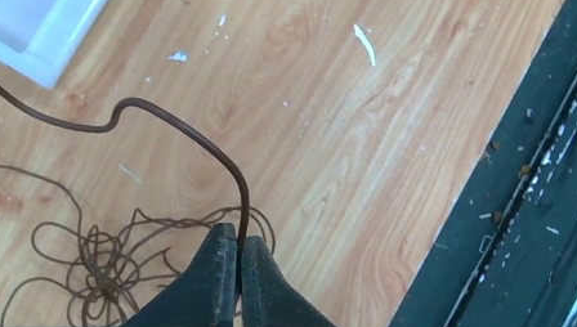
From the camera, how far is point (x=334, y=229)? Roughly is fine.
40 cm
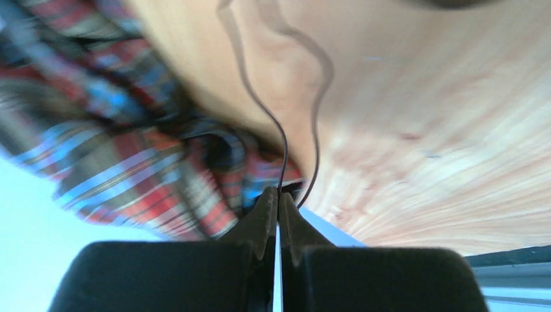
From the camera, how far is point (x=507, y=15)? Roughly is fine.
7 cm
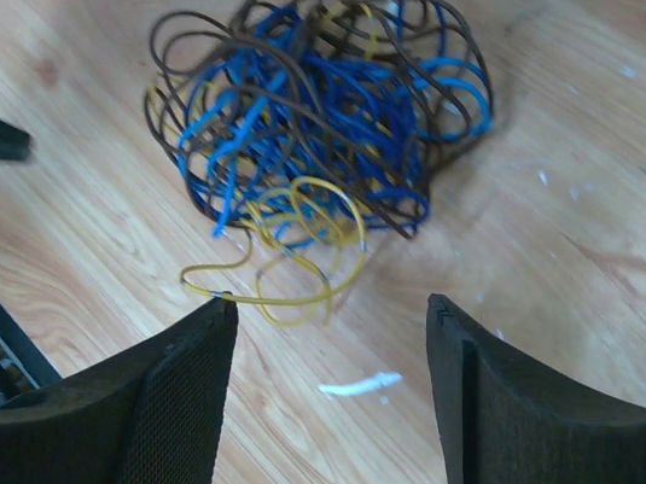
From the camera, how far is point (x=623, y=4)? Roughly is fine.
15 cm
